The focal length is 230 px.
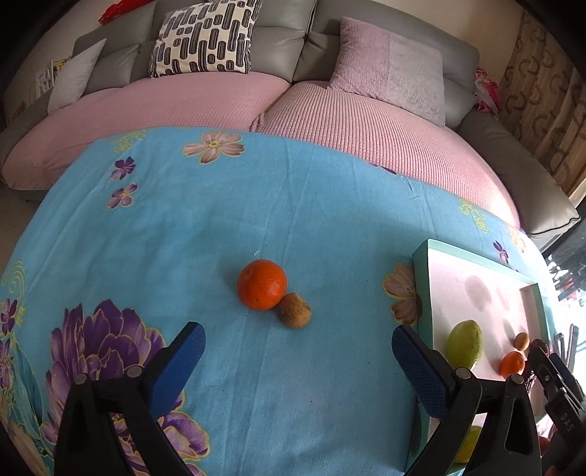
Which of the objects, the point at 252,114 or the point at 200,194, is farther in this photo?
the point at 252,114

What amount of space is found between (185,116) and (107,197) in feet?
0.83

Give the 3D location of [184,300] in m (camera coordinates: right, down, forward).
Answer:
(-0.092, 0.034, 0.164)

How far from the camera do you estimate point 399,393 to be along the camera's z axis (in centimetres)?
15.0

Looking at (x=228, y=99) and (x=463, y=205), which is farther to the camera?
(x=228, y=99)

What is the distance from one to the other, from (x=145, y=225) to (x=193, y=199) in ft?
0.20

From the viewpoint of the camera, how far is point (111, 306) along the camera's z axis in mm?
142

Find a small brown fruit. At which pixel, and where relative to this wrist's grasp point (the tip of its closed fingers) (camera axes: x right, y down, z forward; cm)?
(296, 309), offset (-0.1, 0.3, 3.0)

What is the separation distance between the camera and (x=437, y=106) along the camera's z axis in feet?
1.63

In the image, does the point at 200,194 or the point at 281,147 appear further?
the point at 281,147

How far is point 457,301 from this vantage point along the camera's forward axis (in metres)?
0.20

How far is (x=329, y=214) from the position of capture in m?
0.24

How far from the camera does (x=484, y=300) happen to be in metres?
0.21

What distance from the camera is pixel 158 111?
342 mm

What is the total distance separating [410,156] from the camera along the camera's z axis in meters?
0.37

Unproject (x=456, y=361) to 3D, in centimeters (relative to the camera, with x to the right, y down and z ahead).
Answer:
(14.2, 9.1, 14.7)

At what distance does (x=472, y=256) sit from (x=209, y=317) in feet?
0.94

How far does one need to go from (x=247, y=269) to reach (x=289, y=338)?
2.42 inches
